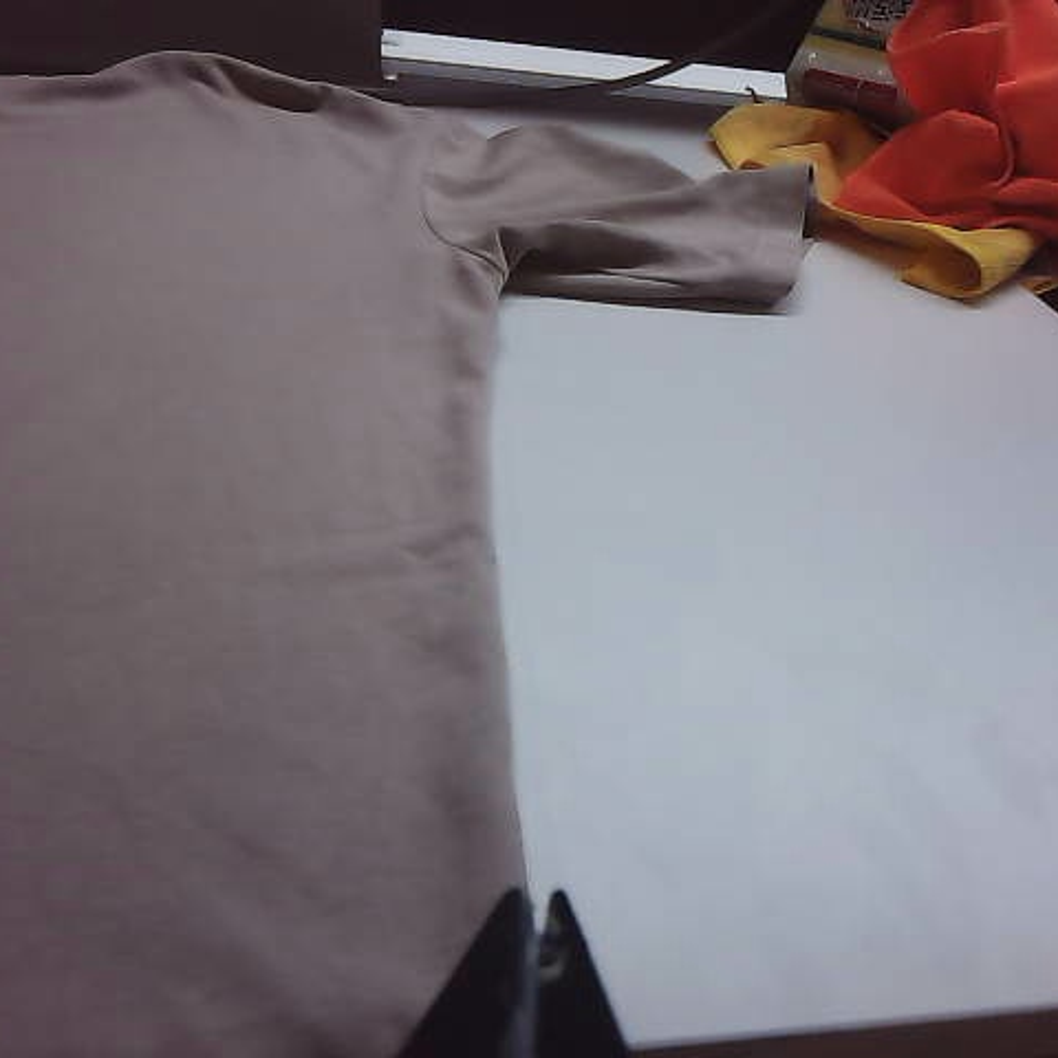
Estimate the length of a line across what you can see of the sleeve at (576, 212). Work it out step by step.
Actual size ≈ 20.6 cm
Edges: (427, 197), (804, 236)
Size in the image = √((804 - 427)² + (236 - 197)²) = 379 px
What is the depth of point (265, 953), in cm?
20.7
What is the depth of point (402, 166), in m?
0.570
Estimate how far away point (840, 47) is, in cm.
66.1
